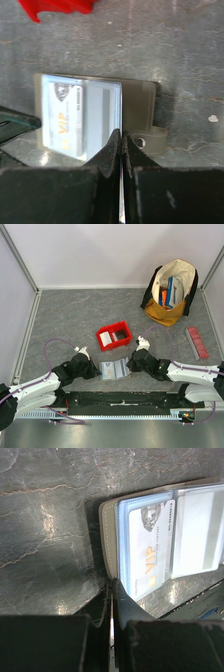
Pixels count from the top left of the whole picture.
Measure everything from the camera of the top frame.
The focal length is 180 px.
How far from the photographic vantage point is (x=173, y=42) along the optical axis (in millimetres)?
158

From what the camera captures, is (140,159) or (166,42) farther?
(166,42)

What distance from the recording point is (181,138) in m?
0.166

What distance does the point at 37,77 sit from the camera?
25.6cm

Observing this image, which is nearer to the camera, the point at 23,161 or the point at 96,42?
the point at 96,42

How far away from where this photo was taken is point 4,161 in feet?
1.070

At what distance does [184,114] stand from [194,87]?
0.026 m

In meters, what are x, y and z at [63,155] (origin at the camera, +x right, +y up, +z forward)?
(-0.066, -0.059, 0.252)

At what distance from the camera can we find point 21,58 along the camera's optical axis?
268mm

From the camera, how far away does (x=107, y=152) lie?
0.319ft

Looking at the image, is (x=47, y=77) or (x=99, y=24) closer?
(x=99, y=24)

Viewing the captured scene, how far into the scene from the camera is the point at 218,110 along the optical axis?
0.147 metres

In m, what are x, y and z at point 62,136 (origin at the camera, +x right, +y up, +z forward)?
(-0.060, -0.030, 0.228)

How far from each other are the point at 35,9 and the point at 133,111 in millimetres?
140

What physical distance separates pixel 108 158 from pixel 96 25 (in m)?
0.158

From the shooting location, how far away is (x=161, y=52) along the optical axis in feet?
0.540

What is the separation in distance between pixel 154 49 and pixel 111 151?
11.2cm
